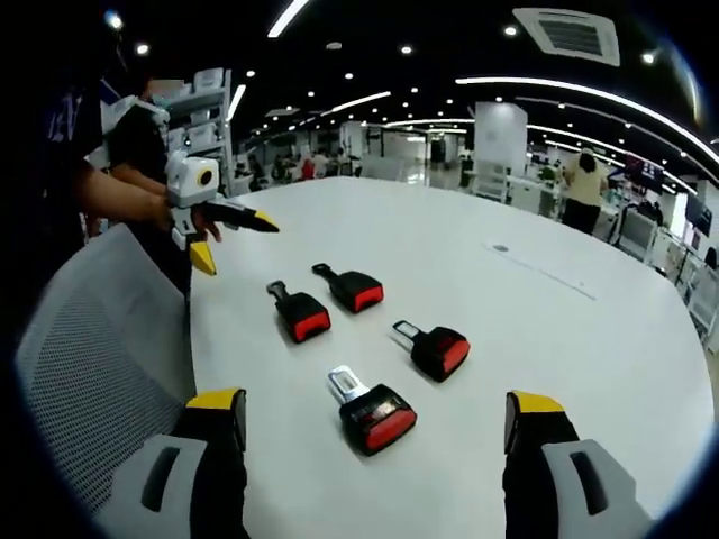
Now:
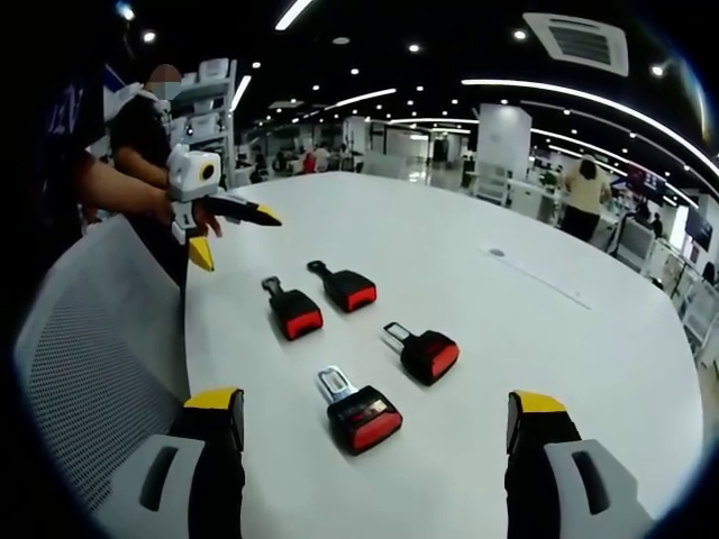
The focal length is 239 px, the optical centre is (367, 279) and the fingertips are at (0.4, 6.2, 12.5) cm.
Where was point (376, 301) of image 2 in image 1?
[384, 300]
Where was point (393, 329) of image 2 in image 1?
[402, 327]
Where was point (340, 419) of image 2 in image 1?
[354, 419]
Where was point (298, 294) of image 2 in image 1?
[304, 297]
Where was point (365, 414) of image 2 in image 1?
[379, 413]
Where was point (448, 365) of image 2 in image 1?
[460, 360]
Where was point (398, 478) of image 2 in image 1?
[412, 478]
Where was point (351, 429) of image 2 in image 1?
[364, 429]
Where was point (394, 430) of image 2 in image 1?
[409, 428]
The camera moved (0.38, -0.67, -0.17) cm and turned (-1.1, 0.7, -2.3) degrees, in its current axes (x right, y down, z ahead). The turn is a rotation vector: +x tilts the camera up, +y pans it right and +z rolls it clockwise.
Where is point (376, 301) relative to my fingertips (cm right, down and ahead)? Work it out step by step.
Match in image 1: (384, 300)
Lens distortion: small
Corrected for the turn = (384, 300) rotated by (1.1, -0.7, 2.3) degrees = (380, 296)
Shift in y = 296 − 301 = -5 px, too small to triangulate
Depth by eye ≈ 33.8 cm
Right of the camera = (x − centre x) × depth / focal length = (376 − 367) × 33.8 / 239 = 1.3 cm
Down from the camera = (y − centre y) × depth / focal length = (301 − 279) × 33.8 / 239 = 3.1 cm
From the fingertips = (right, down, depth) − fingertips = (1.3, 3.1, 33.8) − (0.4, 6.2, 12.5) = (0.9, -3.1, 21.3) cm
If I closed now, would that point be between the fingertips? no
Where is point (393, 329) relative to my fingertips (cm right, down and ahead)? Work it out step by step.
Match in image 1: (402, 327)
Lens distortion: small
Corrected for the turn = (402, 327) rotated by (1.1, -0.7, 2.3) degrees = (397, 323)
Shift in y = 323 − 329 = -6 px, too small to triangulate
Depth by eye ≈ 27.3 cm
Right of the camera ≈ 3.0 cm
Down from the camera ≈ 5.9 cm
From the fingertips = (right, down, depth) − fingertips = (3.0, 5.9, 27.3) − (0.4, 6.2, 12.5) = (2.6, -0.3, 14.8) cm
If I closed now, would that point be between the fingertips? no
